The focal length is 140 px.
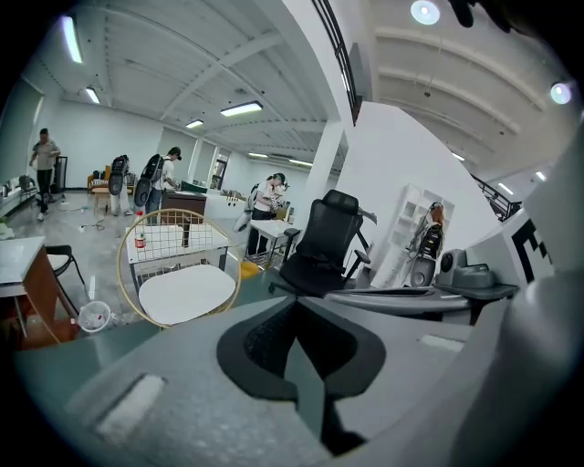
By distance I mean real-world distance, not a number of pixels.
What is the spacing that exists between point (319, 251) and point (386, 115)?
3.24m

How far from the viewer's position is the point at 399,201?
2.17m

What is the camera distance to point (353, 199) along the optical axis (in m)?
1.19

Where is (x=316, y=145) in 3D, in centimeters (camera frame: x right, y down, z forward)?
(64.8, -237.1, 349.4)

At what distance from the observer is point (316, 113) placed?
2051mm

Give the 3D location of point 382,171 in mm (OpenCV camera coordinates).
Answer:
(1719, -1115, 2267)

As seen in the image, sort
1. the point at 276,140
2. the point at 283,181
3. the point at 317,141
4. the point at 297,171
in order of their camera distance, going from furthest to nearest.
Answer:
the point at 297,171, the point at 276,140, the point at 317,141, the point at 283,181

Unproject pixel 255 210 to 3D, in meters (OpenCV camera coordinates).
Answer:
(-0.583, -0.305, 2.071)

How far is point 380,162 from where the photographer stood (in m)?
2.27

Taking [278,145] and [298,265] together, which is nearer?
[298,265]

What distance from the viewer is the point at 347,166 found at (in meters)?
2.58

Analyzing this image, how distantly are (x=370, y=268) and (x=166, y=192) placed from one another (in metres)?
3.87

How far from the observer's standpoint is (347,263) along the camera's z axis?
1645 mm

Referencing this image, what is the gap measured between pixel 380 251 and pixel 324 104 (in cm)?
258.6

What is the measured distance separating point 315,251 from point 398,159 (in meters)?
2.54

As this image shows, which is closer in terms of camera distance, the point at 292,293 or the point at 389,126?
the point at 292,293

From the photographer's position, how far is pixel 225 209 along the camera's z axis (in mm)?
3679

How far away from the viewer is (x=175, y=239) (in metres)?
0.74

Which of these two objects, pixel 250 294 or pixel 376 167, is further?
pixel 376 167

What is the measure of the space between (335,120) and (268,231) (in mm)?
1962

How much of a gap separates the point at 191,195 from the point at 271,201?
147.8cm

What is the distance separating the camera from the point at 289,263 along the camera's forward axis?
105.3cm

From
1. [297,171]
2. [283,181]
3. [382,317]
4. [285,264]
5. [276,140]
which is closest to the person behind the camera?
[382,317]
